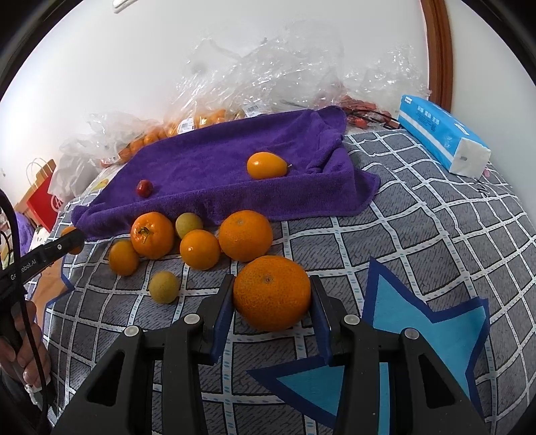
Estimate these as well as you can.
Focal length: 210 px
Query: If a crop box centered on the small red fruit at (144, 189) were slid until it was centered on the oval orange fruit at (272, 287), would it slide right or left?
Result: Right
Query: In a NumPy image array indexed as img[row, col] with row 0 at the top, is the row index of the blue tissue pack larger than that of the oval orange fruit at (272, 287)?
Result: No
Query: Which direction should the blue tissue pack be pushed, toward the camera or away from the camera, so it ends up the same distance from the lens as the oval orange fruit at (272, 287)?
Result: Toward the camera
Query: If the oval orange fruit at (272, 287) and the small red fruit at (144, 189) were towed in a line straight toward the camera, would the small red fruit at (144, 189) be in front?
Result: No
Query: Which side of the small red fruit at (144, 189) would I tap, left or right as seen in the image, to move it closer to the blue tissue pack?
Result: Left
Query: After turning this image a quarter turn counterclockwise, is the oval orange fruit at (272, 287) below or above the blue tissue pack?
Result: Below
